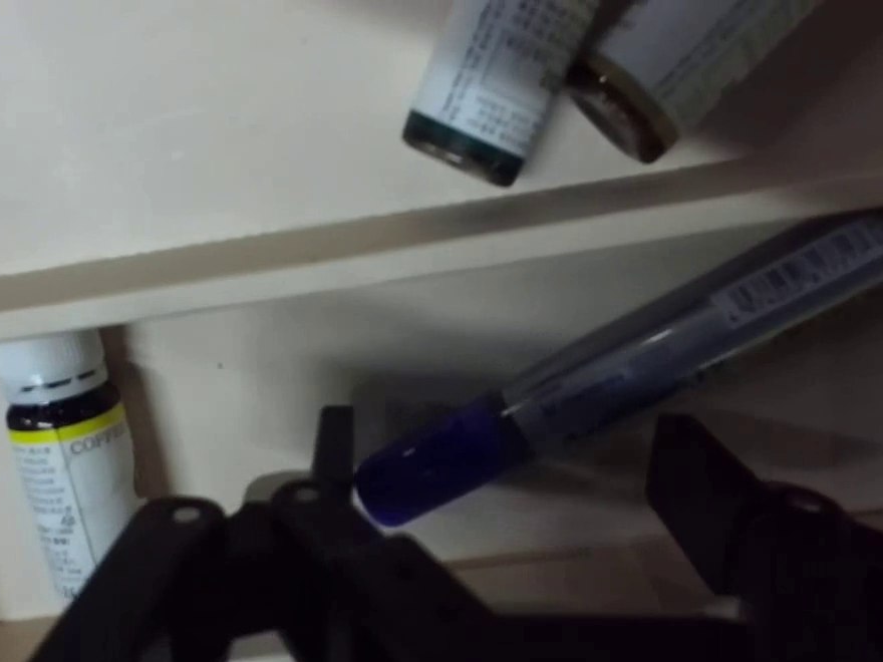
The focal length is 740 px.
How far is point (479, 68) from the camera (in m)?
0.125
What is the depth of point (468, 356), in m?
0.166
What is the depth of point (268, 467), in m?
0.177
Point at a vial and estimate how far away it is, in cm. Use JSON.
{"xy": [72, 471], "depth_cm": 15.5}
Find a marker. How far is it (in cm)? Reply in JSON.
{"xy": [611, 371], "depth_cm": 14.7}
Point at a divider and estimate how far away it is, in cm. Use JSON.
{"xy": [329, 265], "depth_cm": 13.7}
